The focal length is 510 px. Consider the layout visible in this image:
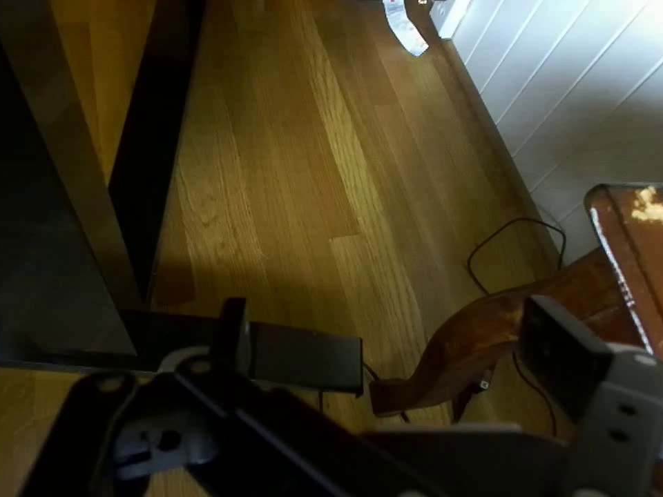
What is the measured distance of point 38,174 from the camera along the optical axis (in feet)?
0.812

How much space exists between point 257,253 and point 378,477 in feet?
2.455

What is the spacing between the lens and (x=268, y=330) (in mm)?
601

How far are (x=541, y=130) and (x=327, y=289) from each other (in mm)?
471

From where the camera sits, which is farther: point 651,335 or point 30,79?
point 651,335

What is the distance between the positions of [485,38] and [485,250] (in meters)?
0.428

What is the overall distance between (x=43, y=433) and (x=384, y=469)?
704mm

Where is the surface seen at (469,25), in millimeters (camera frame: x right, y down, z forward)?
(276, -448, 1047)

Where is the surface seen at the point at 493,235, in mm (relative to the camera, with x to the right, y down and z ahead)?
(267, -21, 862)

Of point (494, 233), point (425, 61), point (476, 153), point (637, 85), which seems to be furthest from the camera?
point (425, 61)

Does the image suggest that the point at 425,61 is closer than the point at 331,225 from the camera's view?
No

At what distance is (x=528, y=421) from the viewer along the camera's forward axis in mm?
775

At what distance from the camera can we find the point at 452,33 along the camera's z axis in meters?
1.112

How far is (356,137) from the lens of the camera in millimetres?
963

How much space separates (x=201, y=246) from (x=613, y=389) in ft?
2.433

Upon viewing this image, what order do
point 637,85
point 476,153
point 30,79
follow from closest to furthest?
point 30,79
point 637,85
point 476,153

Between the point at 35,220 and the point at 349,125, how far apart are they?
2.463 feet

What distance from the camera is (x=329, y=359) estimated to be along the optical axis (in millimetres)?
618

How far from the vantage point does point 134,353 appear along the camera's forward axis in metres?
0.534

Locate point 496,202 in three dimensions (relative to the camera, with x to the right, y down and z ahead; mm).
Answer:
(301, -84, 954)

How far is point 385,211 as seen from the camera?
897 millimetres

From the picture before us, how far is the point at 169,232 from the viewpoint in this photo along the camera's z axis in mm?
795

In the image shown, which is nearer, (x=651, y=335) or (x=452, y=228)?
(x=651, y=335)
